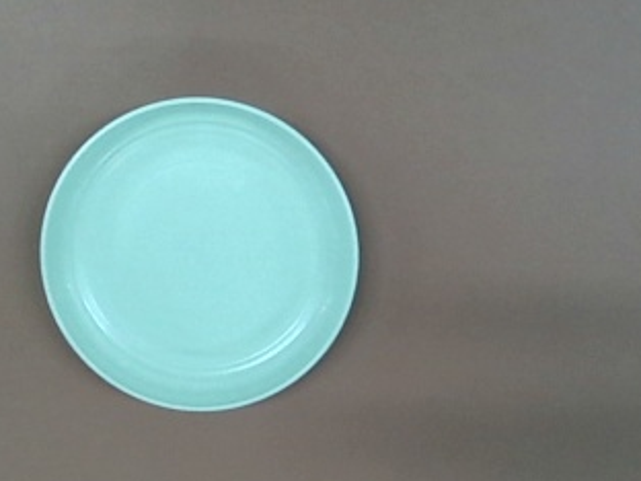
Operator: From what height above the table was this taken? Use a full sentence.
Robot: The camera is 51.5 cm above the table.
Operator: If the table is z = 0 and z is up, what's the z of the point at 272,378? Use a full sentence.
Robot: Relative to the table, the height of the point at 272,378 is 1.9 cm.
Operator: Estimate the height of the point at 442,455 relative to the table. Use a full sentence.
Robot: Measured up from the table, the point at 442,455 is at 0.0 cm.
